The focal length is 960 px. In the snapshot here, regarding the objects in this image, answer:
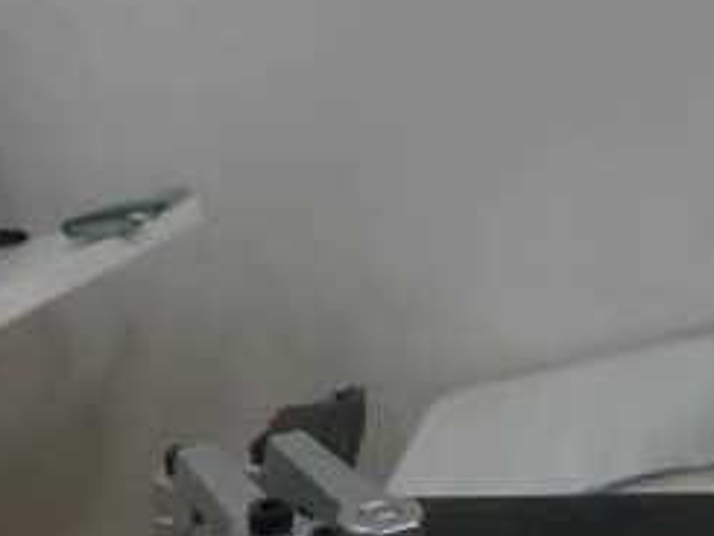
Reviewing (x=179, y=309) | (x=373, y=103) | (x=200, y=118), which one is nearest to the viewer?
(x=373, y=103)

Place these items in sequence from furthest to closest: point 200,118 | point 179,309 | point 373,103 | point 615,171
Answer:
point 179,309 > point 200,118 > point 373,103 > point 615,171

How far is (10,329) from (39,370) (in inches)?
1.75

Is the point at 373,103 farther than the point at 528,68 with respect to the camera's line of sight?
Yes

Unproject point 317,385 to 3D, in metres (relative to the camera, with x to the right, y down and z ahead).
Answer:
(-0.030, 0.095, 0.824)

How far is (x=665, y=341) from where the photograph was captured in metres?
0.709

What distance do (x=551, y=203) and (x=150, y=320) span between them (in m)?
0.362

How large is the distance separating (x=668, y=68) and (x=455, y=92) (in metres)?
0.159

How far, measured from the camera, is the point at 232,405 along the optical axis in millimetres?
857

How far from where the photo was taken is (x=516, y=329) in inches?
29.55

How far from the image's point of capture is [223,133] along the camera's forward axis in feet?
2.586

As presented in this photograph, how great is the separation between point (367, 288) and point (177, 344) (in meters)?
0.182

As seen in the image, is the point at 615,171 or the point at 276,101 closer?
the point at 615,171

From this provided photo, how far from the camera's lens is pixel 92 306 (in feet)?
2.878

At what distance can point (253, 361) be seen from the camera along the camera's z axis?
838 mm

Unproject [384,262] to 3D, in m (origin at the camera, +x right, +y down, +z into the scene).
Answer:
(0.024, -0.005, 0.773)

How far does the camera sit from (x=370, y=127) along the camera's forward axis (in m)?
0.744

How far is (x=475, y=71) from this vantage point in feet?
2.309

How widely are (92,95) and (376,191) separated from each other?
252 mm

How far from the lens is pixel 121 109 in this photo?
0.813 m

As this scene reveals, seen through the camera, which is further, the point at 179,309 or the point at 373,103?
the point at 179,309

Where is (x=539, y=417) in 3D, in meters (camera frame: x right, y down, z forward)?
(0.125, 0.101, 0.656)

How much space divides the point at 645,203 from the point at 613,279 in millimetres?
64
